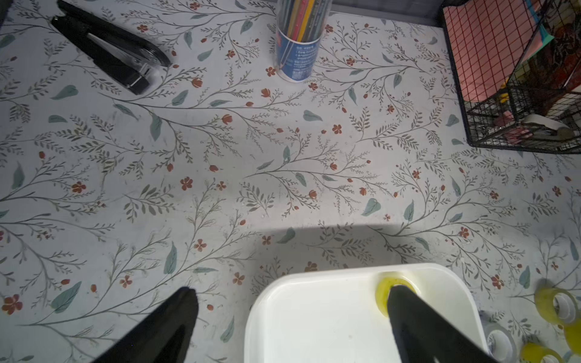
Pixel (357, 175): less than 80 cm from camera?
Yep.
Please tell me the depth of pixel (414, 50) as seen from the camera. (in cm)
39.7 cm.
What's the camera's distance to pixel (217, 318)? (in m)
0.240 m.
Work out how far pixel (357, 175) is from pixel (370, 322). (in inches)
7.3 in.
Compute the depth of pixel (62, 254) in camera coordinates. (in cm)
23.7 cm.
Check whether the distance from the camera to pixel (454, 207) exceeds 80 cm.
Nope.
